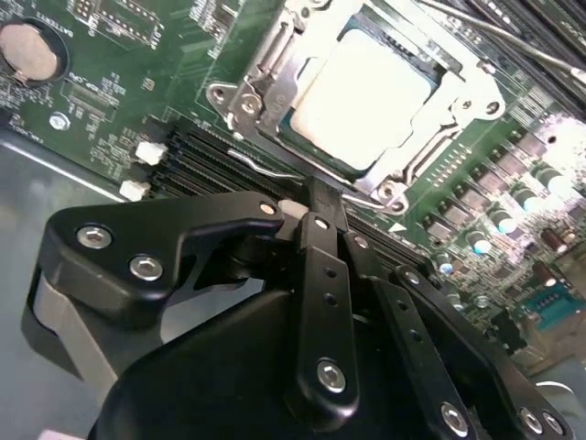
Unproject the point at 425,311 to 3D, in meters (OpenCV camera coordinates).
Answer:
(0.039, 0.027, 0.106)

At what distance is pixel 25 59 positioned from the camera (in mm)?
135

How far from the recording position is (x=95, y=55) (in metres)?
0.139

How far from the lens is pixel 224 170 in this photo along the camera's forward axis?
160 mm

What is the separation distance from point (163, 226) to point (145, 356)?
3.1 cm

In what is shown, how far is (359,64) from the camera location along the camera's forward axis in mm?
131

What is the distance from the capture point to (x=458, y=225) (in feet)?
0.580

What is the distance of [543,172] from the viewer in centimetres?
15.9

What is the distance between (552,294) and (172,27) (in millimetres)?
227

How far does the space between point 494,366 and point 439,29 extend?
112 millimetres

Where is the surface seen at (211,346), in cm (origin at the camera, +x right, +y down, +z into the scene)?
(-1.5, 2.3, 6.6)

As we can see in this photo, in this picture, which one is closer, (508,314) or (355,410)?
(355,410)

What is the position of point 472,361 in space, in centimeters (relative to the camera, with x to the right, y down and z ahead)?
(4.7, 3.7, 9.3)

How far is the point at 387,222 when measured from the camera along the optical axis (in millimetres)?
177

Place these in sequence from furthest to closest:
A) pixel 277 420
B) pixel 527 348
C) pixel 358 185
pixel 527 348
pixel 358 185
pixel 277 420

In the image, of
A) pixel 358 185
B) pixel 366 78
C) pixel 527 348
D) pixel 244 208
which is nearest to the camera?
pixel 244 208

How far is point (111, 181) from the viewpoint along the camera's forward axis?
6.70 inches

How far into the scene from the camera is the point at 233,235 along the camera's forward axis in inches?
3.96

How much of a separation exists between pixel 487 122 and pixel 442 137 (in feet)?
0.066

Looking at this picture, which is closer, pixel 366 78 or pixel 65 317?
pixel 65 317

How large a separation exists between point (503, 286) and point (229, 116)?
6.76 inches

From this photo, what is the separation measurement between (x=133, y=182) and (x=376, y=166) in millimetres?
103

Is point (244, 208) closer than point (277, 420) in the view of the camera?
No
